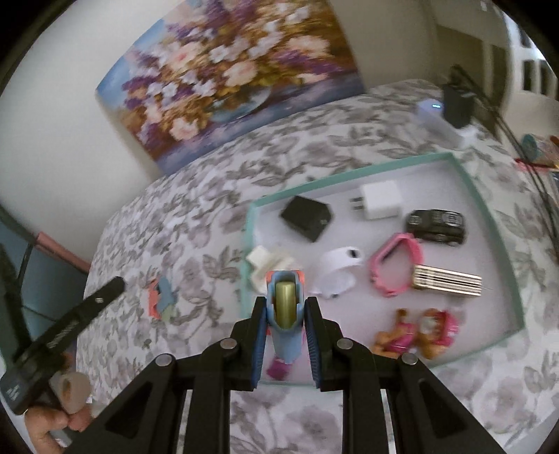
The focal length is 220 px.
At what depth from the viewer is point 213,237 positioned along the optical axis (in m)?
0.341

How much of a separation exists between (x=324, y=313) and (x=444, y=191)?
0.214 meters

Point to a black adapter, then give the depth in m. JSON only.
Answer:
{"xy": [307, 218], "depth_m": 0.242}

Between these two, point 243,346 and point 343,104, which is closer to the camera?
point 243,346

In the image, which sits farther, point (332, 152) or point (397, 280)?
point (332, 152)

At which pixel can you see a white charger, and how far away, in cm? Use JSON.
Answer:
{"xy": [381, 200], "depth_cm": 21.5}

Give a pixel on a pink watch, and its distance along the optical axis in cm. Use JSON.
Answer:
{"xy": [398, 269], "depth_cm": 20.1}

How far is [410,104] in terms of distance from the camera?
30.2cm

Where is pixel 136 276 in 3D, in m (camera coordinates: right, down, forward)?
(-0.334, 0.069, 0.405)

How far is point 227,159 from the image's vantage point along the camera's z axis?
17.44 inches

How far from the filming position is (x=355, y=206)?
0.839ft

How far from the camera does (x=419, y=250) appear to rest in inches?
7.26

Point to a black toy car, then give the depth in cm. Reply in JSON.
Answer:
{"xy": [437, 225], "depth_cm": 17.6}

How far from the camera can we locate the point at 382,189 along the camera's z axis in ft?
0.722

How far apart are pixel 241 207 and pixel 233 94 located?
0.936 ft

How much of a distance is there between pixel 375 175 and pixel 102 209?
1041 mm

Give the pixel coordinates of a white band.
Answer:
[336,272]

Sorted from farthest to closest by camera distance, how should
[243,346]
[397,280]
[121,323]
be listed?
[121,323] → [397,280] → [243,346]

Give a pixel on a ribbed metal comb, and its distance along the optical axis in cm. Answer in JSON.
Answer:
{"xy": [447, 281], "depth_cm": 15.3}

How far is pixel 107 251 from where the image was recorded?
0.574 metres

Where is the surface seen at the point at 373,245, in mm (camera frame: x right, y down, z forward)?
(100, 0, 225)

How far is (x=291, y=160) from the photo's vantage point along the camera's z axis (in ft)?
1.144

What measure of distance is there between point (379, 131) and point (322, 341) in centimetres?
35.0
